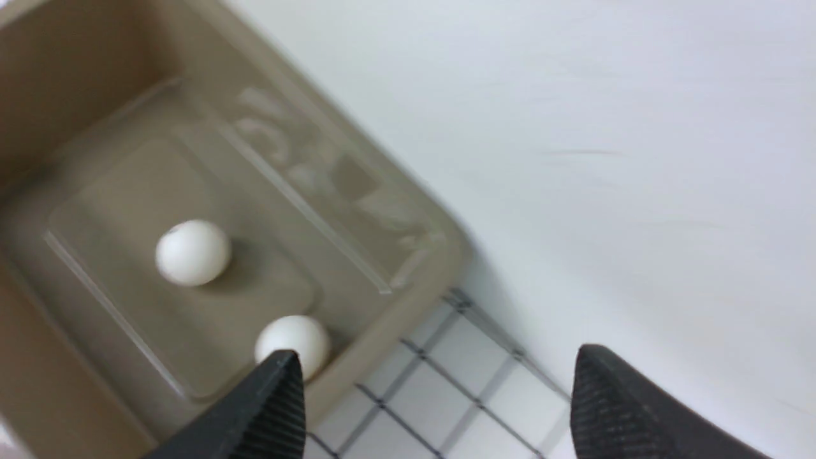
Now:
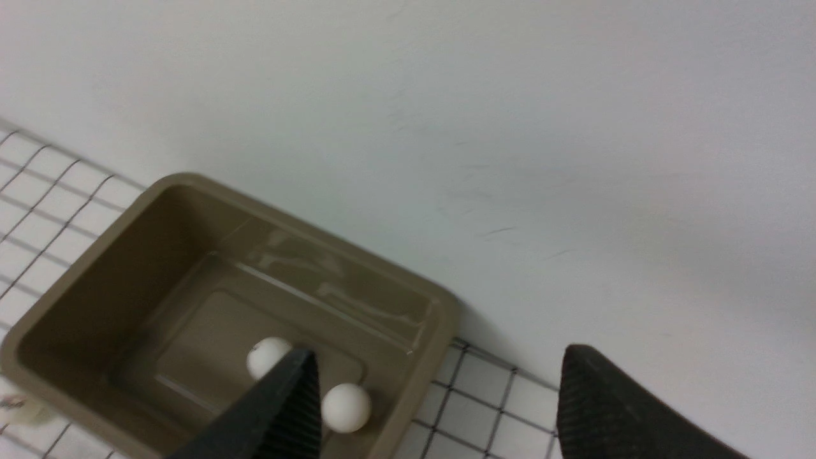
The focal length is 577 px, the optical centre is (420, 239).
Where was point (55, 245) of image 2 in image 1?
out of view
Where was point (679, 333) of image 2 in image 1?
hidden
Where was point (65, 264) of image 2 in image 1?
out of view
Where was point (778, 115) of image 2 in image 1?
out of view
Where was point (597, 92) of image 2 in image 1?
out of view
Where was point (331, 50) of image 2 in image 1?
out of view
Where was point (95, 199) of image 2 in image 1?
out of view
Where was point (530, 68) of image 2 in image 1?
out of view
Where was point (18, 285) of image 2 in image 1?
out of view
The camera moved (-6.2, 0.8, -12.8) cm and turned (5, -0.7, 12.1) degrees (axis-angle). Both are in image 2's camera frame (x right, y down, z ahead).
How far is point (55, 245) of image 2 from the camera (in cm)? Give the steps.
In image 1: out of view, so can't triangulate
Estimated depth ~ 53.8 cm
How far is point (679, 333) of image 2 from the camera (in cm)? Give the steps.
In image 1: hidden, so can't triangulate
Estimated depth ~ 38.4 cm
